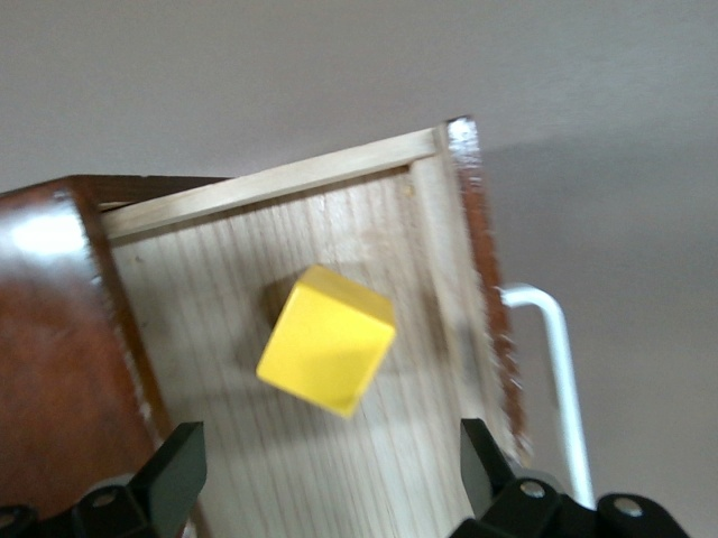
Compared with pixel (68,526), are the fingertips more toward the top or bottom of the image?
Top
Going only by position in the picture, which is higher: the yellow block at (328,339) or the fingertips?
The yellow block at (328,339)
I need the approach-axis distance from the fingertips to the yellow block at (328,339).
0.016 metres
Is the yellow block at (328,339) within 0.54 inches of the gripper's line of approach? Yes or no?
No
